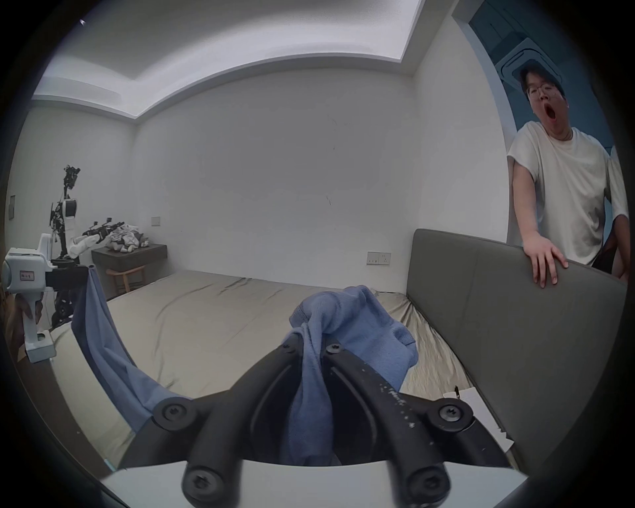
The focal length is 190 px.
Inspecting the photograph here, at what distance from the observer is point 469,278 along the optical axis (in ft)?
1.883

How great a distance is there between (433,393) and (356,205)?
1.175 metres

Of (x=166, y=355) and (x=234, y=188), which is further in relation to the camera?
(x=234, y=188)

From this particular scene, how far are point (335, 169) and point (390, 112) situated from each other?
662 mm

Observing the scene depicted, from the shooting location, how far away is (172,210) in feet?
4.723

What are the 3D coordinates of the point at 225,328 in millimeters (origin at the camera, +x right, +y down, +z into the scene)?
(-439, 351, 778)

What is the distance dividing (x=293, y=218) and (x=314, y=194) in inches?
9.02

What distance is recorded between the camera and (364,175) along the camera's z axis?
1226mm

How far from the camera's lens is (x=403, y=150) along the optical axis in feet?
3.777

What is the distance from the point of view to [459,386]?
422 millimetres

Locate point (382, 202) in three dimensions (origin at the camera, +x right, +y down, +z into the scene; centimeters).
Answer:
(45.7, -37.1, 124.9)

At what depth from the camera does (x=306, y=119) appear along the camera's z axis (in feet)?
3.881

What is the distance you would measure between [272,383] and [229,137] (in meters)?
1.733

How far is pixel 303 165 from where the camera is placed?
1257 mm

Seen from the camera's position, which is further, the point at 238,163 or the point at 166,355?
the point at 238,163

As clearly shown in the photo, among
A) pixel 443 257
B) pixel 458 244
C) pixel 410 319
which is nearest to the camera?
pixel 458 244

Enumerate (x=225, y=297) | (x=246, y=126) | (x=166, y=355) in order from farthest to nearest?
(x=246, y=126) > (x=225, y=297) > (x=166, y=355)

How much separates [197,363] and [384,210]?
137.9 cm

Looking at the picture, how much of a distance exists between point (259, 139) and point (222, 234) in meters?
0.824

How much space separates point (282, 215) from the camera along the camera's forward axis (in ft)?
4.404

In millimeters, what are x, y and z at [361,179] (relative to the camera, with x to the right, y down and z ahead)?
(313, -528, 1235)

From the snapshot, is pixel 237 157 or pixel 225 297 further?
pixel 237 157

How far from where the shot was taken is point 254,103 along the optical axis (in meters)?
1.182
